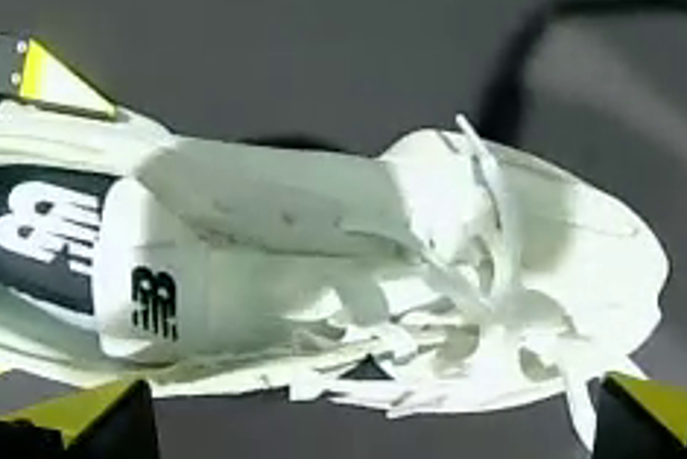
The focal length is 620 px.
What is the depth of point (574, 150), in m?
0.271
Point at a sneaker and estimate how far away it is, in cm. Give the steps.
Pixel: (273, 258)
Edges: (236, 394), (248, 143)
Size in pixels = sqrt((248 - 236)**2 + (394 - 143)**2) = 251 px
Physical size ~ 7.0 cm
Distance from the camera = focal length * physical size / size in pixels = 620 * 7.0 / 251 = 17.3 cm
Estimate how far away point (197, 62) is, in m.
0.244
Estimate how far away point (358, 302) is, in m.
0.175
